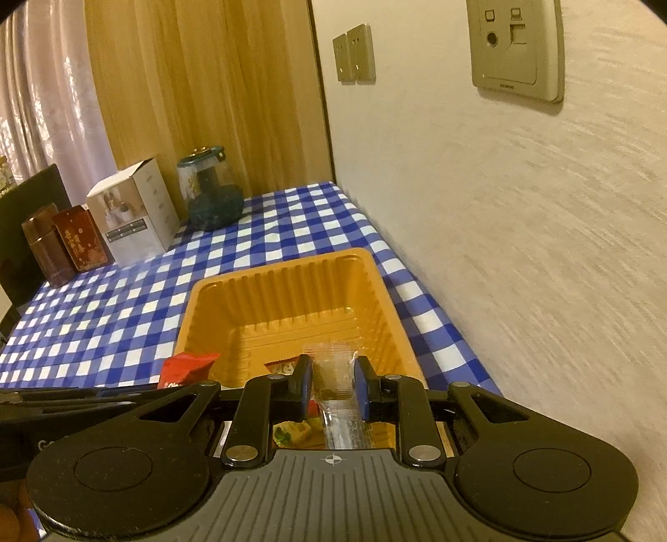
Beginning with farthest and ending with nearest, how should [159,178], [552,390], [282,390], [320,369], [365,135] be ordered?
[159,178], [365,135], [552,390], [320,369], [282,390]

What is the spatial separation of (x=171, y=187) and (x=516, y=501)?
0.789 meters

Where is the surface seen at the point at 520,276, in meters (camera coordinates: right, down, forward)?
(0.148, -0.010, 0.213)

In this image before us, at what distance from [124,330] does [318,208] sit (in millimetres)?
438

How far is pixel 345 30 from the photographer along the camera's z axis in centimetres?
38.0

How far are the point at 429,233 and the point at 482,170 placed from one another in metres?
0.133

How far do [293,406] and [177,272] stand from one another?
517 millimetres

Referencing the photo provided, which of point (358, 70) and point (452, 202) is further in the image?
point (358, 70)

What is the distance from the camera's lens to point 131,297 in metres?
0.485

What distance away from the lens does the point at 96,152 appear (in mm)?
1149

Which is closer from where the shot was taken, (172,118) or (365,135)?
(365,135)

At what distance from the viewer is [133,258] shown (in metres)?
0.581

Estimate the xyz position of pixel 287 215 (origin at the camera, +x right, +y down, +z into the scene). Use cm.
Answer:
(-9.3, -15.1, 62.9)

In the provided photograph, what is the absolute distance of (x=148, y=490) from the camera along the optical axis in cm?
4.0

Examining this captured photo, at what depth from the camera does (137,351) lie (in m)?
0.376

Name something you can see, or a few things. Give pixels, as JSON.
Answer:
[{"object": "clear wrapper", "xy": [334, 375]}]

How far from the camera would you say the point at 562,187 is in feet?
0.483

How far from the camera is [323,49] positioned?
52.0 cm
